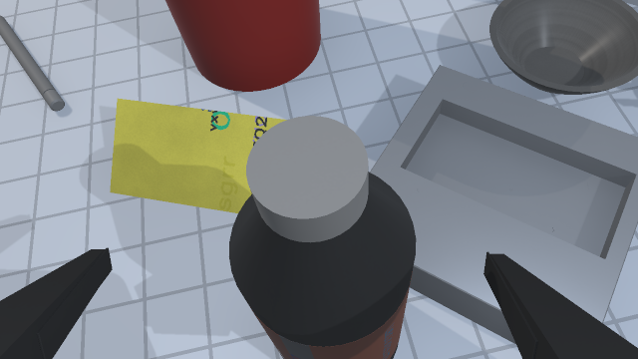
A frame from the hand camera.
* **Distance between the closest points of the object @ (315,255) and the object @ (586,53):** 13.3 cm
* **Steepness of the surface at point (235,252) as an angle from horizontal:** 60°
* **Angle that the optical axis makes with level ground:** 58°
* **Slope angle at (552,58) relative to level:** 0°
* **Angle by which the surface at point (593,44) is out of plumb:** 43°
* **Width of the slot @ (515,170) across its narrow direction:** 5.0 cm
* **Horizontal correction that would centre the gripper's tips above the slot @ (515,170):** 12.5 cm
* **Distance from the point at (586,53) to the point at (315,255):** 26.4 cm
